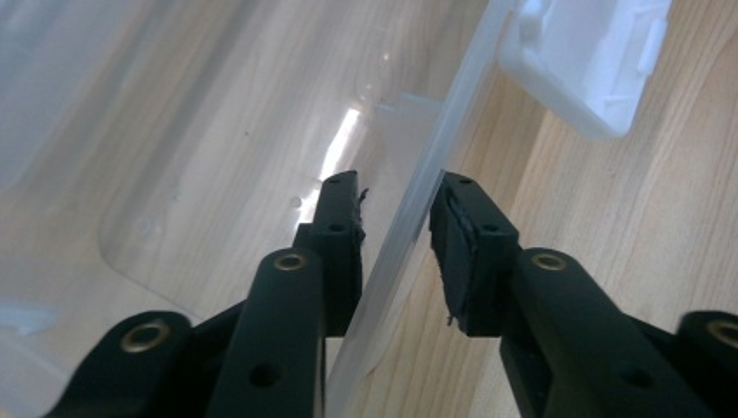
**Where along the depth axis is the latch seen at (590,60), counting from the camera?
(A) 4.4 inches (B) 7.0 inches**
A

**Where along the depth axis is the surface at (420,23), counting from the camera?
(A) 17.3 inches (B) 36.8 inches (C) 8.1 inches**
C

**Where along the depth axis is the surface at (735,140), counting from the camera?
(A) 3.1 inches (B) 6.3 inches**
B

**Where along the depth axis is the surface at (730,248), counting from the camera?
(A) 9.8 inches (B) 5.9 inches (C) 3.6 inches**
B

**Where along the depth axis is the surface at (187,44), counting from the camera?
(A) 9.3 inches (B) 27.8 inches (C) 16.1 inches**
A

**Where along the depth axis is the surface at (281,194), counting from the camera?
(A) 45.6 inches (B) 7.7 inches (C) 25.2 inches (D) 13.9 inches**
B

